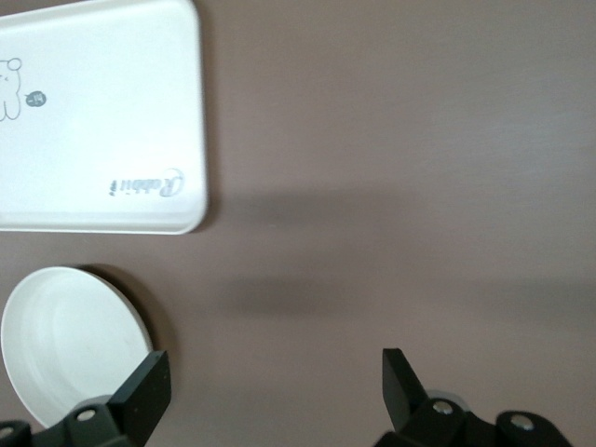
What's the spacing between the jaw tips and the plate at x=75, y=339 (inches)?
approx. 13.3 inches
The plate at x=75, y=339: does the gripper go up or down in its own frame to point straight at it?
down
